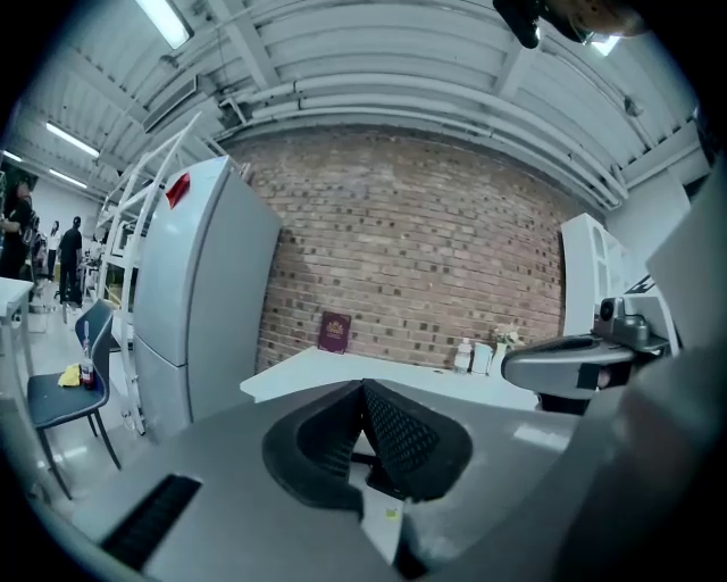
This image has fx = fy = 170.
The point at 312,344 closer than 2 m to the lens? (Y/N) Y
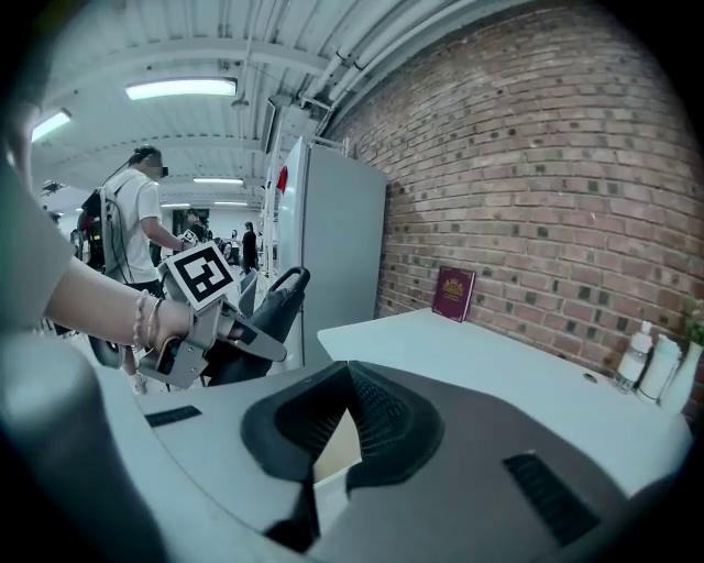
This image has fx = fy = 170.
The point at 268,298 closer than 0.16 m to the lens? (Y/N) N
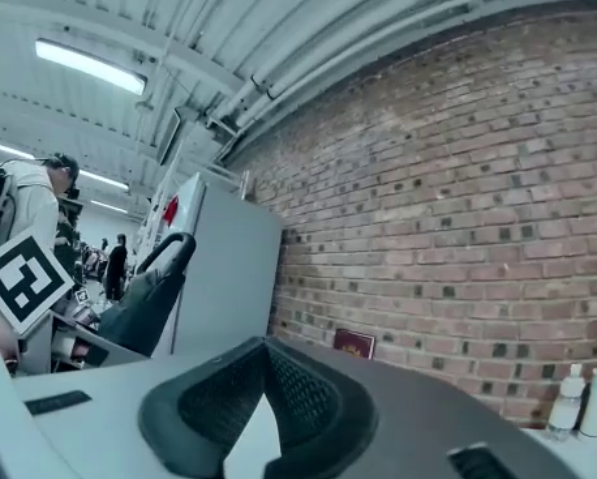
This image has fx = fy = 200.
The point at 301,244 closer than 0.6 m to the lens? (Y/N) N
